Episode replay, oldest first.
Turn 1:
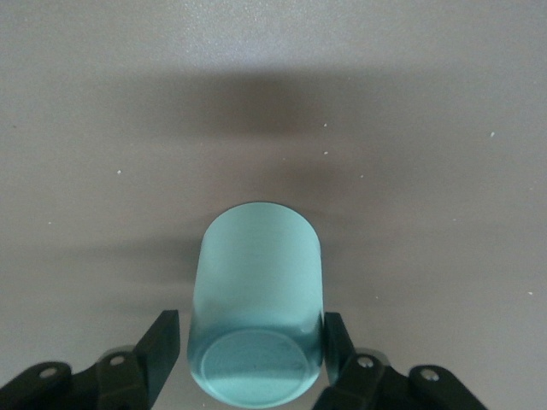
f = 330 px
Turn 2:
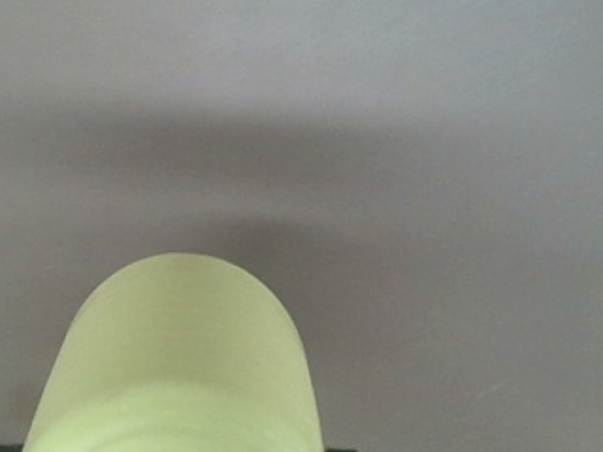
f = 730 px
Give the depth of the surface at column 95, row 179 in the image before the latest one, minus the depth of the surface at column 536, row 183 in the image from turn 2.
-17.4cm
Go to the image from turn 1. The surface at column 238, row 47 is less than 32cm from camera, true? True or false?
true
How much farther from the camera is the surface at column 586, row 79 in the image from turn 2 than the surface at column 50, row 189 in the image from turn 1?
16.1cm
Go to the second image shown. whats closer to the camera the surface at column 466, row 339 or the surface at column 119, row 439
the surface at column 119, row 439
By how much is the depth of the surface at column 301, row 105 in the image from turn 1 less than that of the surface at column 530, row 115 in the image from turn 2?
18.4cm
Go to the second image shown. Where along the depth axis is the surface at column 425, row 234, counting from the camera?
around 36.5cm
